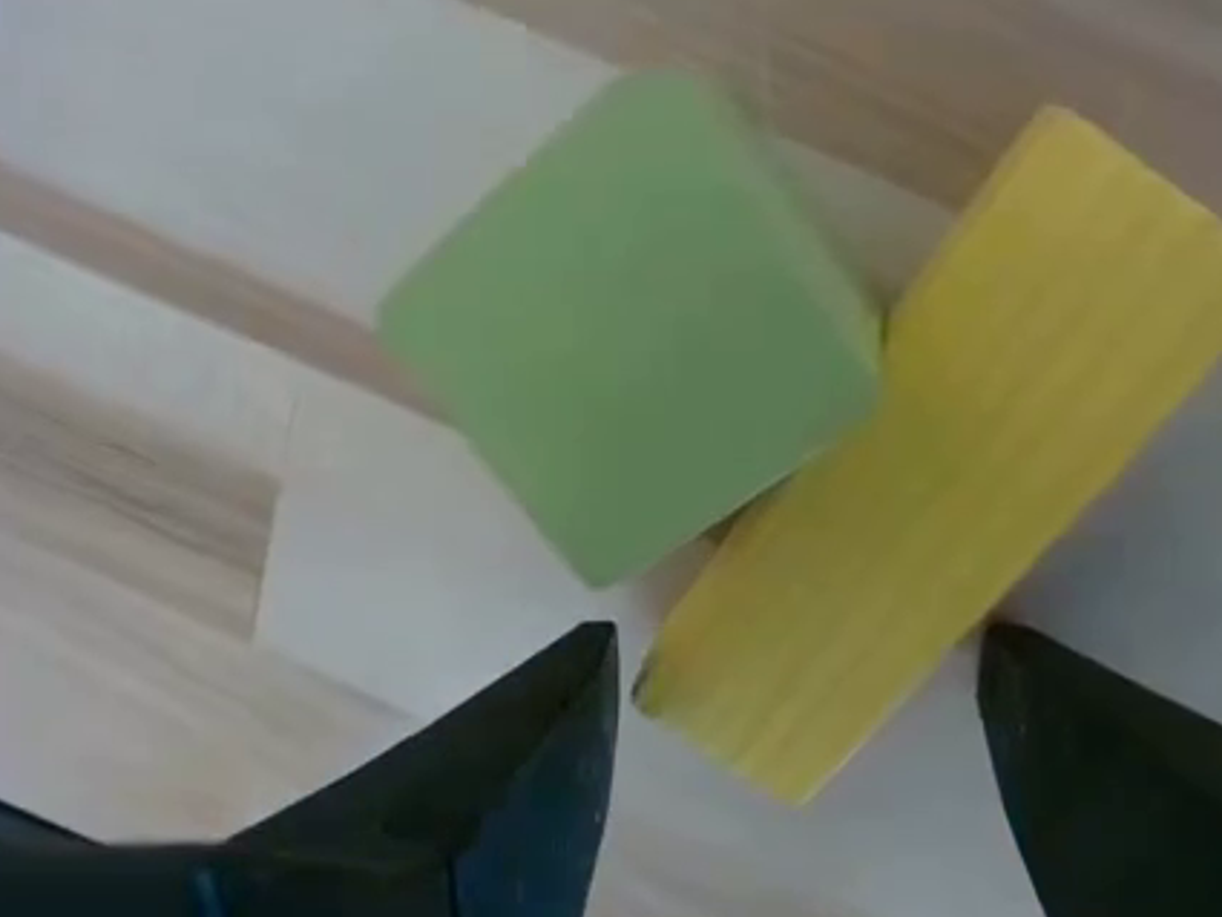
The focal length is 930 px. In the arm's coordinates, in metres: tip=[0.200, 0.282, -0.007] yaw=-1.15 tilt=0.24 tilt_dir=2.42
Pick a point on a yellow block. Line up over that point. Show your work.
Yellow block: pixel (1091, 288)
Spot straight below the gripper: (812, 661)
Error right in the picture ≈ 0.022 m
Error up in the picture ≈ 0.047 m
Picture right, in the arm's axes = (cos(yaw), sin(yaw)) = (cos(-1.15), sin(-1.15)) = (0.408, -0.913)
Picture up, in the arm's axes = (-sin(yaw), cos(yaw)) = (0.913, 0.408)
Move = error right × picture right + error up × picture up = 0.022 × (0.408, -0.913) + 0.047 × (0.913, 0.408) = (0.052, -0.001) m
Target = tip + move = (0.200, 0.282) + (0.052, -0.001) = (0.252, 0.281) m
Length of the move = √(0.052² + (-0.001)²) = 0.052 m
Lined up before moving (within 0.02 m)? 0.052 ≥ 0.02, so no
